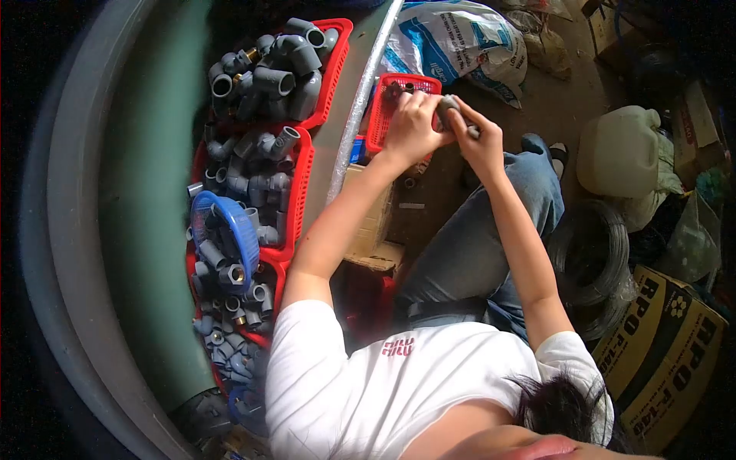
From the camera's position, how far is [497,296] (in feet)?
1.434

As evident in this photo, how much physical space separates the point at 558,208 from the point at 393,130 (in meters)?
0.338

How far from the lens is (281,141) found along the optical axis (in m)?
0.279

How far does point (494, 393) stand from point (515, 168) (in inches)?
13.62

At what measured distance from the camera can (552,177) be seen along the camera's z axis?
0.344 m

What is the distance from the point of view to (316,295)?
314mm

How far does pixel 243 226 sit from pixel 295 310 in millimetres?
137

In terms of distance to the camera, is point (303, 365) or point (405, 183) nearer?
point (303, 365)

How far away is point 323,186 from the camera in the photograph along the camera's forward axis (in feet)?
1.263

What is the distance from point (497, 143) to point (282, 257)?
370 mm

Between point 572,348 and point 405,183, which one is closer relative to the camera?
point 572,348

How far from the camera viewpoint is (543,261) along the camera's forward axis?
1.004 feet

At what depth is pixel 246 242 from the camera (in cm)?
28.2

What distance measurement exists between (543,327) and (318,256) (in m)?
0.352

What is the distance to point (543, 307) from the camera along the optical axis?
0.288 m

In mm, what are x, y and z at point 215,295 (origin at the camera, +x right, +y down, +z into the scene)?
(-339, 122, 385)

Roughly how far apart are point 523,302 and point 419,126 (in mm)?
329

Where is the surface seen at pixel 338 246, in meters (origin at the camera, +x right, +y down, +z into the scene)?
(-0.062, 0.015, 0.339)

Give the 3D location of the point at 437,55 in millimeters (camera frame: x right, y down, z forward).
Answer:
(213, -673, 669)

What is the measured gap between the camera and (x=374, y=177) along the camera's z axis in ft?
1.071
